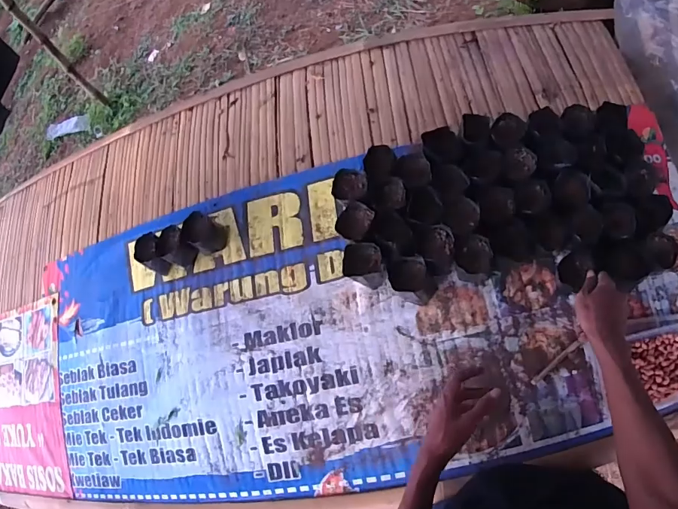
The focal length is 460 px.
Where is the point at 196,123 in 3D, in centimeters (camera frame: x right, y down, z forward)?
(-34.7, -29.3, 101.8)

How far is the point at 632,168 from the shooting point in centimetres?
62.1

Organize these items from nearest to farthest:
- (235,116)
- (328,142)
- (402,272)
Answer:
(402,272)
(328,142)
(235,116)

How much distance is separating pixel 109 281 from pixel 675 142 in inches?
52.44

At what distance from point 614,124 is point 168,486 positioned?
104.9cm

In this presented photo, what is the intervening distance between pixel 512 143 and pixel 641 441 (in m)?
0.509

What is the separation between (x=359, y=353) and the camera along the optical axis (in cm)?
73.1

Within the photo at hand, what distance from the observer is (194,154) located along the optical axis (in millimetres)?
987

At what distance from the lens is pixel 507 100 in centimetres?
79.3

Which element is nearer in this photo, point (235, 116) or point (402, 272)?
point (402, 272)

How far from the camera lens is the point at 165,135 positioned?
1040 millimetres

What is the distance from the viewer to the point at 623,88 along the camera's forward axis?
740 mm

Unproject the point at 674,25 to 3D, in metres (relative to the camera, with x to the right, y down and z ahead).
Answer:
(0.634, -0.477, 0.658)

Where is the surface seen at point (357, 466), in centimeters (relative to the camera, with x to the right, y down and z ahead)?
(1.2, 33.1, 68.0)

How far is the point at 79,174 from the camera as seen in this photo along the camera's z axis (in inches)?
43.76

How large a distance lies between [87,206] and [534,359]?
1078 millimetres

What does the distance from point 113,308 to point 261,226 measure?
0.400m

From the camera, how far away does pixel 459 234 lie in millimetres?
674

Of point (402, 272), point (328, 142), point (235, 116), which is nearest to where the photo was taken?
point (402, 272)

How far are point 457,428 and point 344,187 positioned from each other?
413 millimetres

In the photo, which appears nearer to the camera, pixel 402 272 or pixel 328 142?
pixel 402 272

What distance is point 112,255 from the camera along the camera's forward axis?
0.972m
